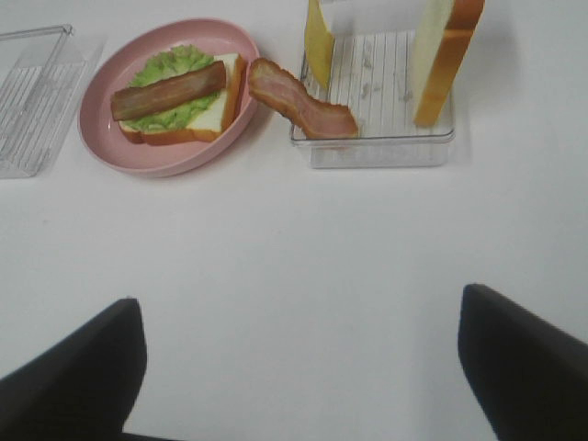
1. As seen by the hand camera, should the hand move up or down to line up on the slice at (447, 20)?
up
2. teleop check: sideways distance from claw to the bacon strip at (131, 103)?
15.6cm left
3. How far should I advance the hand so its fingertips are level with the bacon strip at (131, 103)?
37.6cm
4. Is the slice at (447, 20) left or right of the robot hand?
right
